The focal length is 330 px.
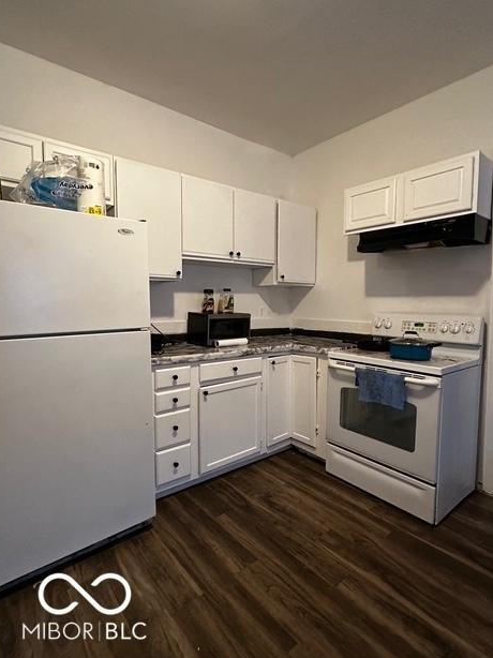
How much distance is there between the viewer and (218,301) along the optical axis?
281 cm

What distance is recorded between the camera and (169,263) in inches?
87.4

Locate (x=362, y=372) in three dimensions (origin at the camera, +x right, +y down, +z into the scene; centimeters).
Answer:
(71, 27, 205)

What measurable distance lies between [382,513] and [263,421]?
36.9 inches

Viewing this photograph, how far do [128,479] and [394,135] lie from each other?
290 centimetres

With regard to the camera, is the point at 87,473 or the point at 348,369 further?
the point at 348,369

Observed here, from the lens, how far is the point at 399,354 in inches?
79.0

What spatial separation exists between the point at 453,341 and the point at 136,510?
2.12 meters

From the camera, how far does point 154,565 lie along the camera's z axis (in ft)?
5.08

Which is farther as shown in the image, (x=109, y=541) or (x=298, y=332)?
(x=298, y=332)

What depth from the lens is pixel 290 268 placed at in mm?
2922

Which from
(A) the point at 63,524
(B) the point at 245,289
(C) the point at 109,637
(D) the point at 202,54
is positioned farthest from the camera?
(B) the point at 245,289

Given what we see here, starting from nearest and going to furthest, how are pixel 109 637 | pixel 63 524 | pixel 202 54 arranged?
pixel 109 637 → pixel 63 524 → pixel 202 54

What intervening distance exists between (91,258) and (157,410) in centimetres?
93

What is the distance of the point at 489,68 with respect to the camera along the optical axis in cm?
200

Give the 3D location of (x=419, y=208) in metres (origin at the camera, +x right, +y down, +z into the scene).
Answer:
(1.07, -0.74, 2.05)

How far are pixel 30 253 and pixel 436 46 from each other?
2.36 m

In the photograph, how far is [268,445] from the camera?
253 cm

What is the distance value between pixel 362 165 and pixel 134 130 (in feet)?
5.82

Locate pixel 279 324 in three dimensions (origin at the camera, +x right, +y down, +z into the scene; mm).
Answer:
(323, -49, 3291)

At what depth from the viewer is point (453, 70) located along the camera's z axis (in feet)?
6.67

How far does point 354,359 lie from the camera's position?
2117 millimetres

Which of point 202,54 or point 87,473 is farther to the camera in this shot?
point 202,54
